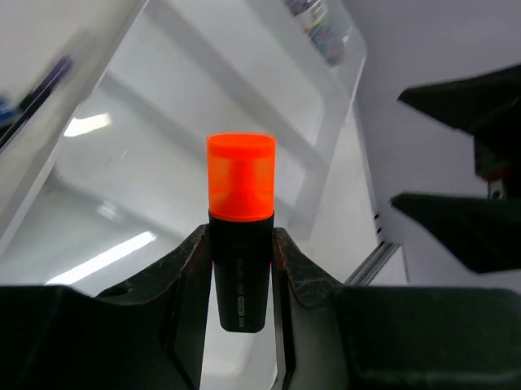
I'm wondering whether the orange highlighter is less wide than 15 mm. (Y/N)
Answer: N
